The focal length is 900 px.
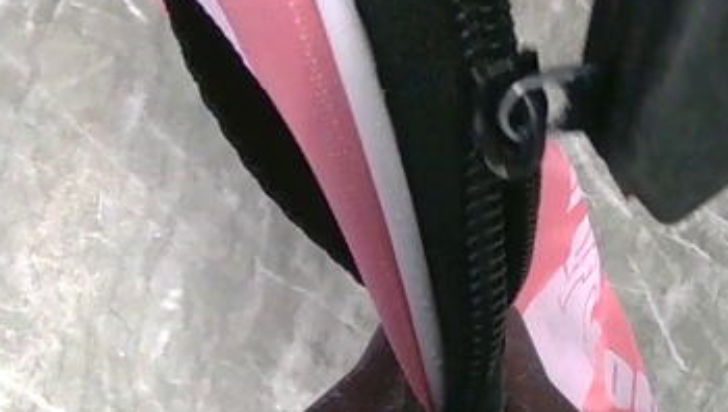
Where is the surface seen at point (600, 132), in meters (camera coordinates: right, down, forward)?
(0.022, -0.007, 0.081)

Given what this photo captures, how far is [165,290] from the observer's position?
285mm

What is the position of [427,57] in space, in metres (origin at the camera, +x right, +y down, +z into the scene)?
(0.006, -0.013, 0.079)

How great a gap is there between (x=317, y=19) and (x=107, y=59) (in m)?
0.208

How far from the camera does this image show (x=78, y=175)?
0.899ft

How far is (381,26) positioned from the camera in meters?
0.076

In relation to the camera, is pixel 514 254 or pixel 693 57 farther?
pixel 514 254

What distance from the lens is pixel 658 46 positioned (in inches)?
2.82

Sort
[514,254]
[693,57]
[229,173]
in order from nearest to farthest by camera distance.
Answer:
[693,57] < [514,254] < [229,173]

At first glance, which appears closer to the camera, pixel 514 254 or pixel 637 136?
pixel 637 136

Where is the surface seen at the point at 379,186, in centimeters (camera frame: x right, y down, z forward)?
(0.2, -0.2, 8.2)

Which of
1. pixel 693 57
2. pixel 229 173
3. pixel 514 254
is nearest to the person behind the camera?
pixel 693 57

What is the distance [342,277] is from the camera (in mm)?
294

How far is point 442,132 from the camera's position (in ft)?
0.268

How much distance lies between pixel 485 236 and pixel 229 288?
0.677 feet

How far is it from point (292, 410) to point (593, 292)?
0.472 ft

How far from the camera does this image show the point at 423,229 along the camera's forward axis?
8.5 cm

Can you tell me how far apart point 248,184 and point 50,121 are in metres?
0.057

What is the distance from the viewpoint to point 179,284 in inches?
11.22

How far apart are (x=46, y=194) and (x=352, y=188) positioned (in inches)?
8.32

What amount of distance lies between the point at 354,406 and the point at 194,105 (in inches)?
7.51

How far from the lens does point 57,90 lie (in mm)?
269
